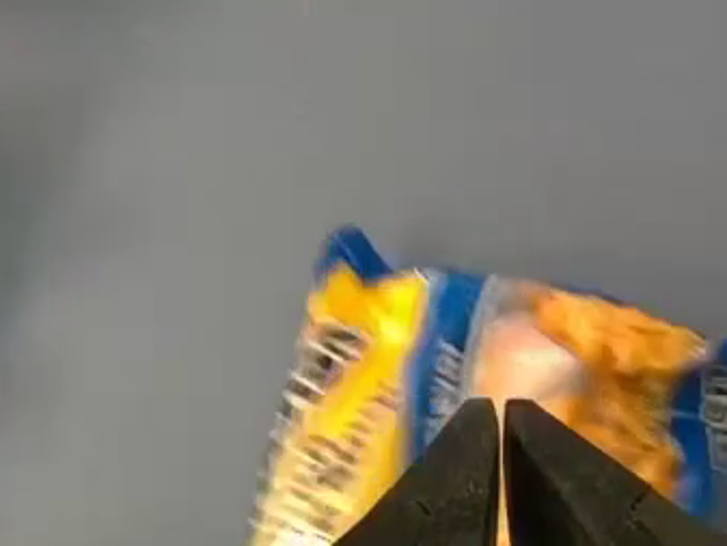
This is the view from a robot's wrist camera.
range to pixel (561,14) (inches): 8.0
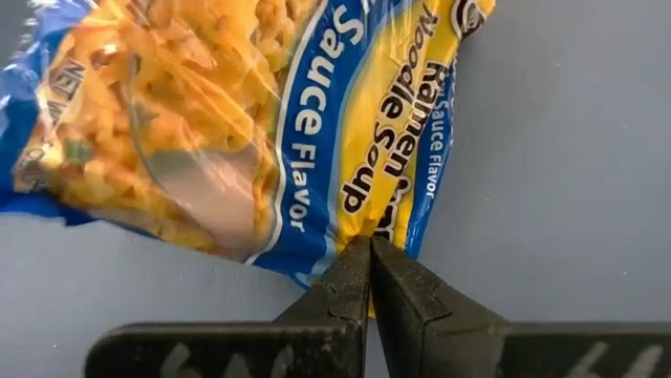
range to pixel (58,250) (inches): 4.7
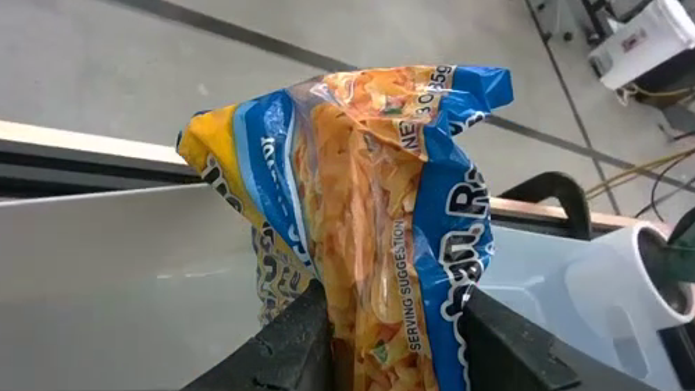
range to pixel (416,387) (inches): 3.3
